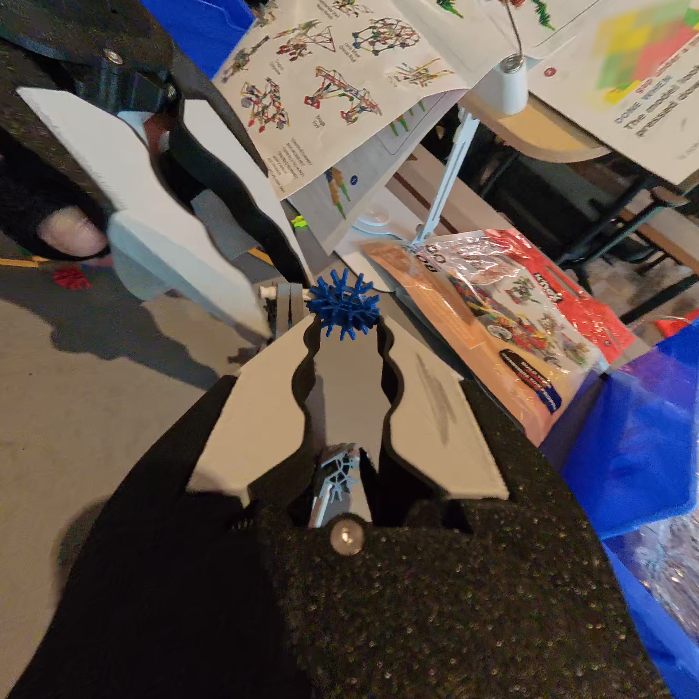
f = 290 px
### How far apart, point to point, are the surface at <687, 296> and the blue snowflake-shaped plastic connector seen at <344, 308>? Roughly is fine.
about 447 cm

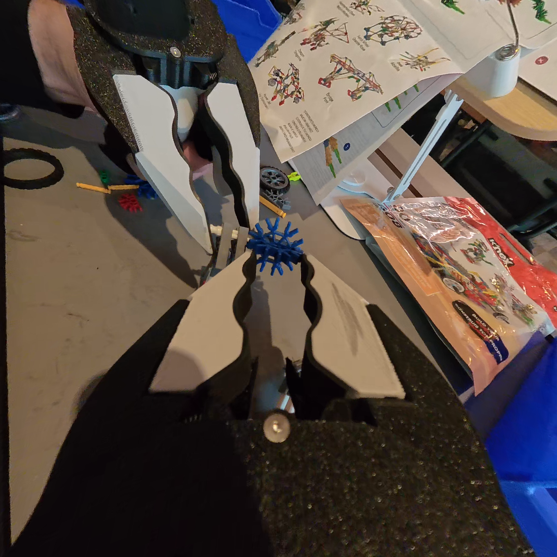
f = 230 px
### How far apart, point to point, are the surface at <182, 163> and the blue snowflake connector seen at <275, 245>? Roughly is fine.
about 7 cm

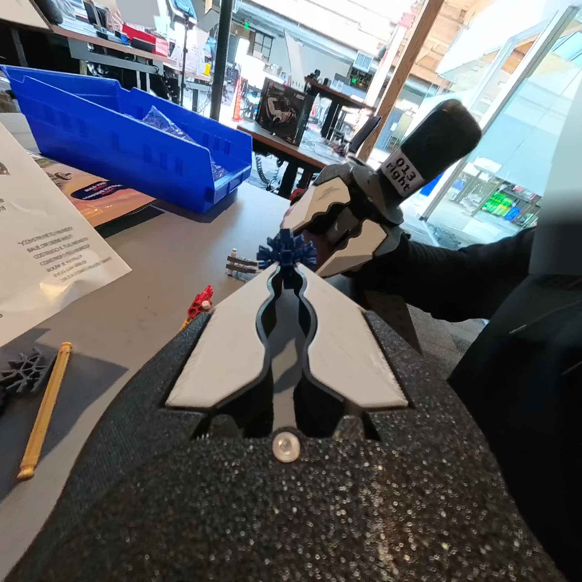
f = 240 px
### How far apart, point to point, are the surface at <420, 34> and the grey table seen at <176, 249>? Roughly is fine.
about 401 cm

